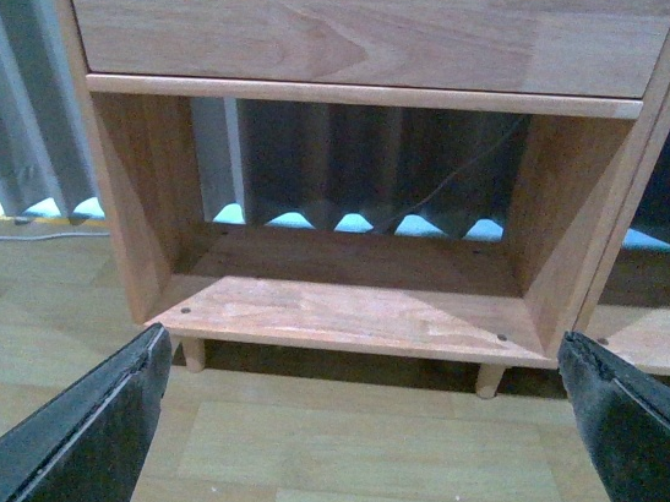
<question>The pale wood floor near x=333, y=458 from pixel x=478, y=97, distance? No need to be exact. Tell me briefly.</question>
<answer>Estimated: 51 cm.</answer>
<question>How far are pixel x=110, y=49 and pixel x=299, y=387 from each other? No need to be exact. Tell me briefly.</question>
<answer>About 55 cm apart.</answer>
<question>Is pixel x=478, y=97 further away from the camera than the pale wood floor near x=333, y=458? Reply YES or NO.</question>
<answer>NO</answer>
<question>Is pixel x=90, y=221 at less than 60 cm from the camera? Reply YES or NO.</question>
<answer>NO</answer>
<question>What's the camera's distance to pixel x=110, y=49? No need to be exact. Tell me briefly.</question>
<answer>Around 48 cm.</answer>
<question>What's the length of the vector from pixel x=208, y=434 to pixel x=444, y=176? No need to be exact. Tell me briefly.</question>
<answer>About 60 cm apart.</answer>
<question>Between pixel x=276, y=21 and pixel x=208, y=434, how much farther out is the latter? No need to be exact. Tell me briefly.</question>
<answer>Something like 26 cm.</answer>
